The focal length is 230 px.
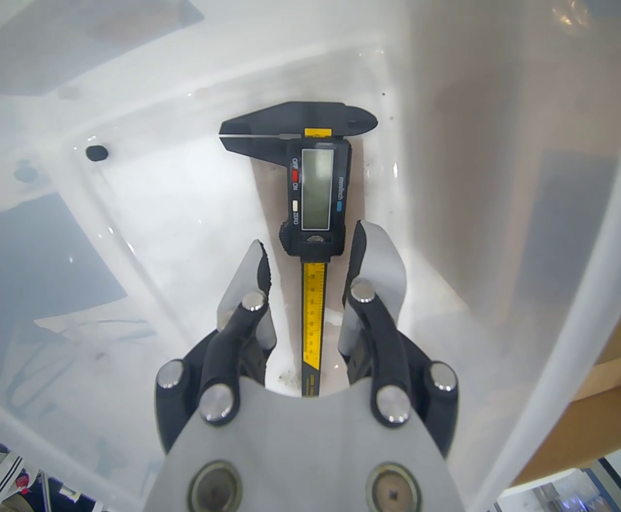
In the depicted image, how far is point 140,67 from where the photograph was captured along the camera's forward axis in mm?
99

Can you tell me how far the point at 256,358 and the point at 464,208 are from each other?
9.4 cm

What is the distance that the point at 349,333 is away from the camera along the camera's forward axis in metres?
0.086

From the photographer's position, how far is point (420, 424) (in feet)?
0.176

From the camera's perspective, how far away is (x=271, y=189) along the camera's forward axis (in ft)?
0.420

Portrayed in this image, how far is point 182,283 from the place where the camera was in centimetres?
15.6

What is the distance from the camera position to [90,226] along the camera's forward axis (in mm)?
134

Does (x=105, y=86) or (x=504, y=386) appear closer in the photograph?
(x=504, y=386)

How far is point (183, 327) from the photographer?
174 mm

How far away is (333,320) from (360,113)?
136mm

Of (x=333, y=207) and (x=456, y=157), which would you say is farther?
(x=333, y=207)

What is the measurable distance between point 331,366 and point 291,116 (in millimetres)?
190

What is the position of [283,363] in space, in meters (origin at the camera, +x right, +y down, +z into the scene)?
(-0.024, 0.099, 0.196)

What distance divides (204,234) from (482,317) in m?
0.146

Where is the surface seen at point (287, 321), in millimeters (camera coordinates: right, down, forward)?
(-17, 56, 174)

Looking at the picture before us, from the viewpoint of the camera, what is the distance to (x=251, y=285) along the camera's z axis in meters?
0.095

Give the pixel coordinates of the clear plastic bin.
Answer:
[490,204]
